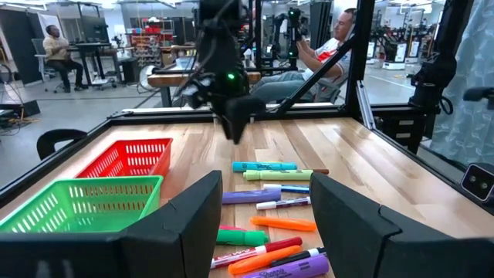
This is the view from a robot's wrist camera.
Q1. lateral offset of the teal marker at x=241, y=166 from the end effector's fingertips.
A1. 0.025 meters left

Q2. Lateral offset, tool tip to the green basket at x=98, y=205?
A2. 0.227 meters left

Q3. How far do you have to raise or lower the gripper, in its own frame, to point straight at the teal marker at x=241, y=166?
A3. 0.150 meters down

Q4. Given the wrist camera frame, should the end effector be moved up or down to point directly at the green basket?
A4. down

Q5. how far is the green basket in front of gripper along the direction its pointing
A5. approx. 0.207 meters

